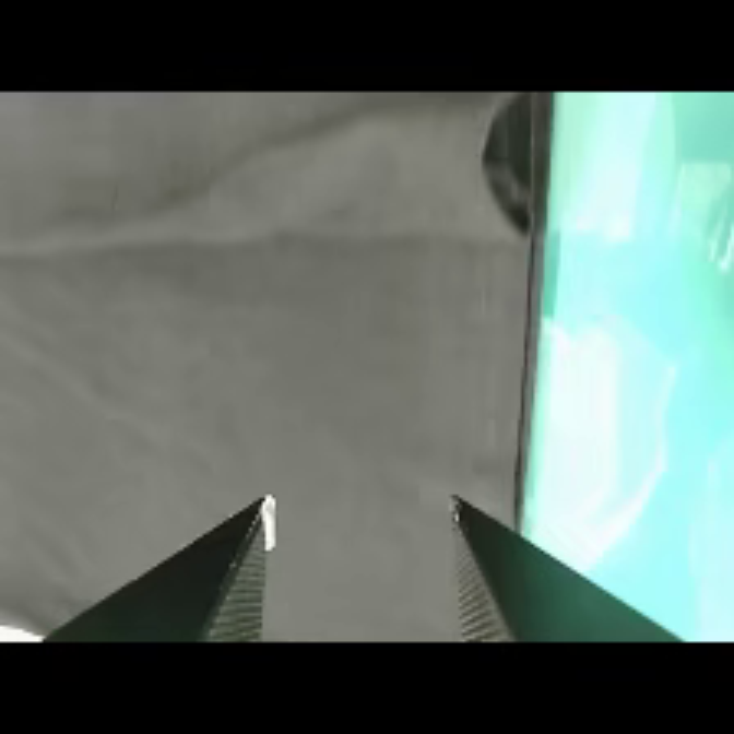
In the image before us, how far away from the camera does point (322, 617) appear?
357mm

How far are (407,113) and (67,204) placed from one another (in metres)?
0.154

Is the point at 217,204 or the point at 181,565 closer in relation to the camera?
the point at 181,565

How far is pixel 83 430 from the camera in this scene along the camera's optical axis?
0.366m

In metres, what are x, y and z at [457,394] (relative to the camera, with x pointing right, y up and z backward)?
(0.053, 0.005, -0.289)

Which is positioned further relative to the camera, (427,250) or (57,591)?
(57,591)

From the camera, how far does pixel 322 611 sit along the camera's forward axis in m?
0.355

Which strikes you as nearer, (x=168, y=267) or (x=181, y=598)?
(x=181, y=598)

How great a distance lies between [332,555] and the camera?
0.341 metres

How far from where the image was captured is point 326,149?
0.273m

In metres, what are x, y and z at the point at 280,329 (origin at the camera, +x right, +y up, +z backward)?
(-0.016, 0.032, -0.308)

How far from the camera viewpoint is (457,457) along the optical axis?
0.299 meters

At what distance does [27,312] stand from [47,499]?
101 millimetres

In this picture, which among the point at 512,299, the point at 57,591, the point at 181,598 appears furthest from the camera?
the point at 57,591

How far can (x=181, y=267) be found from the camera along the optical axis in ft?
1.030

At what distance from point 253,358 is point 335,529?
0.084 metres

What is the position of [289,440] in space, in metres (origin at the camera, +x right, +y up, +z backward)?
(-0.012, -0.014, -0.326)

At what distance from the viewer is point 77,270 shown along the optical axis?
1.095 feet

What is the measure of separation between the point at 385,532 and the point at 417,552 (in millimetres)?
16

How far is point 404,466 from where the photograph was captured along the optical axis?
310 mm

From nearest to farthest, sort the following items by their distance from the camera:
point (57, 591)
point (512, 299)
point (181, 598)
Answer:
point (181, 598) < point (512, 299) < point (57, 591)

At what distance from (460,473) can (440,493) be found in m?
0.013

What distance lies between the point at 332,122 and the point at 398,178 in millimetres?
31
